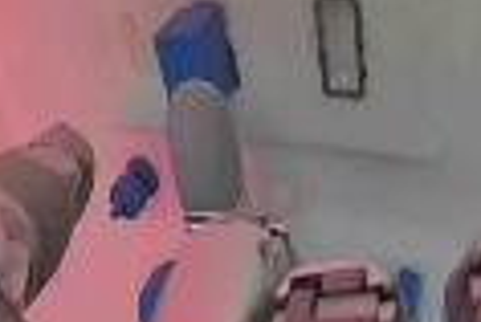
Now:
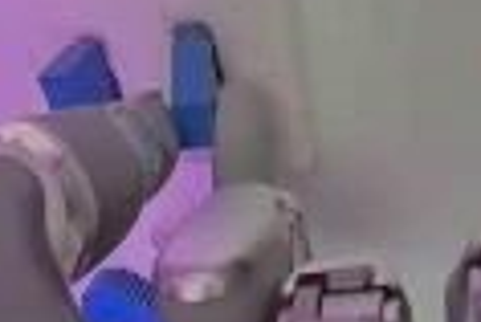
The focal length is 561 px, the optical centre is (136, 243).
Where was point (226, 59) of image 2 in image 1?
[372, 32]
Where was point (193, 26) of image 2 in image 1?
out of view
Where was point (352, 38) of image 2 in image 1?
out of view
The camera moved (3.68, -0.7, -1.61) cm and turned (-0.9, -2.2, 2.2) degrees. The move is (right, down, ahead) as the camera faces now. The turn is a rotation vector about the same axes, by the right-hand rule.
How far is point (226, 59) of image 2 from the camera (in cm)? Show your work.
Match in image 1: (372, 32)
Lens distortion: too large to triangulate
Depth ≈ 14.1 cm
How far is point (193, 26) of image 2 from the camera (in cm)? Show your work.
Match in image 1: out of view, so can't triangulate
Depth ≈ 14.0 cm
